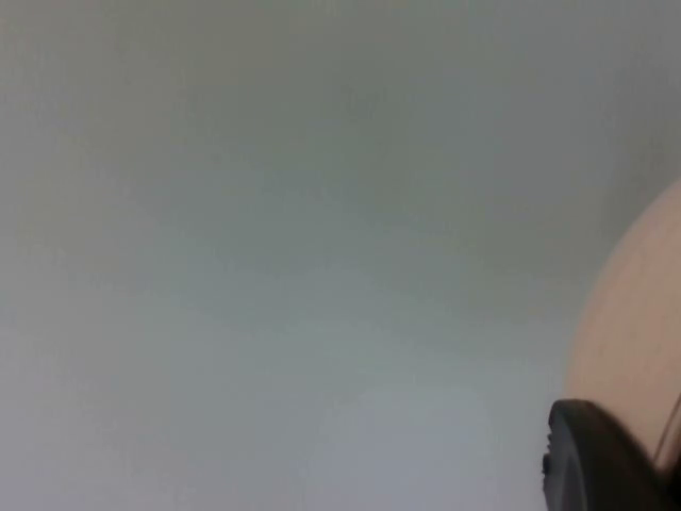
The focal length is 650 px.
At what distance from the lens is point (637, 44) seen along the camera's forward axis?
0.877 ft

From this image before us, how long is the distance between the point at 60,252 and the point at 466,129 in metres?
0.16

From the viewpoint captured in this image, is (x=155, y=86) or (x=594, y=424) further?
(x=155, y=86)

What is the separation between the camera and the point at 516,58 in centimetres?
26.1

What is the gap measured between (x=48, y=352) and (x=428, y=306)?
0.485 feet

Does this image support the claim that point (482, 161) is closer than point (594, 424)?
No

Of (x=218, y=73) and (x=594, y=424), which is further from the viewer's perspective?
(x=218, y=73)

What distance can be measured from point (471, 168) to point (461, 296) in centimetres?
5.2

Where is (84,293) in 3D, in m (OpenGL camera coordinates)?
(-0.098, -0.010, -0.248)

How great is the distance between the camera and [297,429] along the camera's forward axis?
0.26 m

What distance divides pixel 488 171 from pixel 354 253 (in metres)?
0.06

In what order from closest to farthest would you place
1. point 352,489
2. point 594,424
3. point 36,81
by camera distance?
point 594,424
point 36,81
point 352,489

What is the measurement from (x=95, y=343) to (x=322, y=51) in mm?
141

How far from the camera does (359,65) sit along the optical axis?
249 mm

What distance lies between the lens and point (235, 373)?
0.26 meters

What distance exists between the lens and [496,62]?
260 mm

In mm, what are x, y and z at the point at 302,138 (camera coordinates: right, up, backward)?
(-16, 49, -252)

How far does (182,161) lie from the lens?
248 mm

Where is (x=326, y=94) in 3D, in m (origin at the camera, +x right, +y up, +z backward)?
(-0.007, 0.066, -0.250)

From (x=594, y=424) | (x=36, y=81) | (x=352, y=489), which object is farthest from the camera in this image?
(x=352, y=489)

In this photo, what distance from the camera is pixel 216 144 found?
249 millimetres

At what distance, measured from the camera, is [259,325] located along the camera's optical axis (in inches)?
10.15

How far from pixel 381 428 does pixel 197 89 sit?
0.498ft
